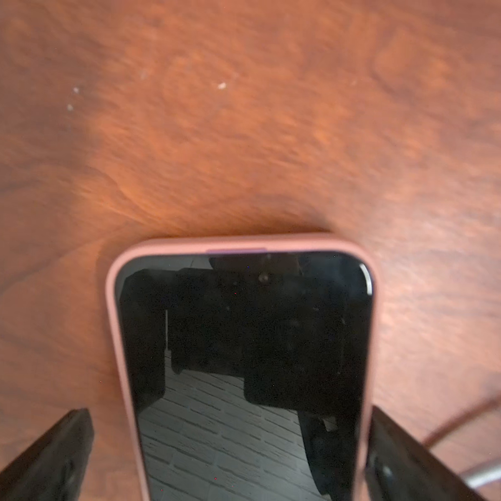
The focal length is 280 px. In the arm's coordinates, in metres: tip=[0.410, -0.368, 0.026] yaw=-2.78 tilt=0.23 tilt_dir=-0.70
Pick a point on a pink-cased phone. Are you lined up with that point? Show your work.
Pink-cased phone: pixel (242, 369)
Spot straight below the gripper: (226, 413)
Gap right in the image ≈ 0.005 m
Gap up in the image ≈ 0.017 m
Image right, in the arm's axes = (cos(yaw), sin(yaw)) = (cos(-2.78), sin(-2.78)) = (-0.935, -0.354)
Image up, in the arm's axes = (-sin(yaw), cos(yaw)) = (0.354, -0.935)
Move = gap right × image right + gap up × image up = 0.005 × (-0.935, -0.354) + 0.017 × (0.354, -0.935) = (0.001, -0.018) m
New position = tip + move = (0.410, -0.368) + (0.001, -0.018) = (0.411, -0.386) m
Distance to move = √(0.001² + (-0.018)²) = 0.018 m
Lined up (within 0.02 m)? 0.018 < 0.02, so yes
